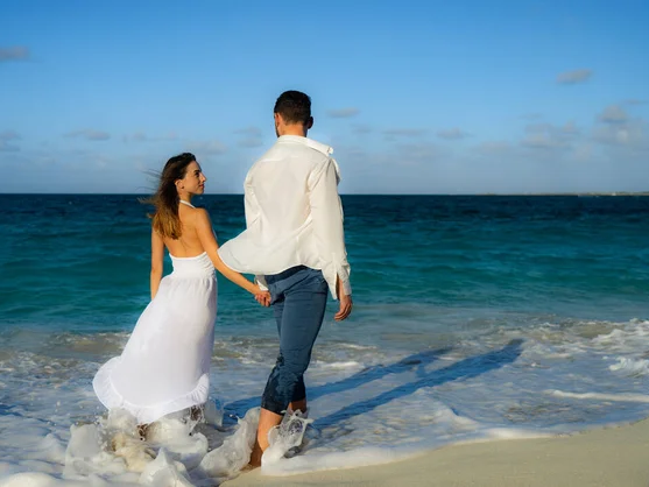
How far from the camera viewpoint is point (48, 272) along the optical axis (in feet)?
45.9

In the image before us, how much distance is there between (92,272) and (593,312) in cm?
1001

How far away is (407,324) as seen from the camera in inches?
351

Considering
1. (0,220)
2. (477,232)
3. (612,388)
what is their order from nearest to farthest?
(612,388) < (477,232) < (0,220)

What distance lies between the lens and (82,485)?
11.3 ft

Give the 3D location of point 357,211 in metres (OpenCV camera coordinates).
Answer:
(2.48, -2.43, 50.85)

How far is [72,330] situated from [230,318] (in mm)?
2024

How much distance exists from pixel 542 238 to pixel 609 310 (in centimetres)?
1425

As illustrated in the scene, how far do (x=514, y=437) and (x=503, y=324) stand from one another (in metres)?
4.90

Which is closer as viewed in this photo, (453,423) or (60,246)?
(453,423)

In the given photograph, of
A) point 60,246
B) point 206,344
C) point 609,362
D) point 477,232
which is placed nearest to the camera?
point 206,344

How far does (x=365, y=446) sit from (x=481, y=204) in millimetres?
73416

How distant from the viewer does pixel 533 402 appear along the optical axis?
5126 mm

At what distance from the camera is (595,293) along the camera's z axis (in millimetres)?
12156

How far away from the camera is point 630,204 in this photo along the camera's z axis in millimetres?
75981

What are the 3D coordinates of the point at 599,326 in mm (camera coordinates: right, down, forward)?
(3498, 1060, 8482)

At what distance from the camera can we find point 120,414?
13.2 feet

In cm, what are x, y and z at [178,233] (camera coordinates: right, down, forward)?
(-89, -6, 410)

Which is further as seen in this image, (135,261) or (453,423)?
(135,261)

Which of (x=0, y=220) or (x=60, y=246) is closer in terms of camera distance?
(x=60, y=246)

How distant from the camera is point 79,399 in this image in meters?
5.39

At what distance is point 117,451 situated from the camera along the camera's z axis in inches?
149

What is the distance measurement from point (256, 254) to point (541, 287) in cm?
1021
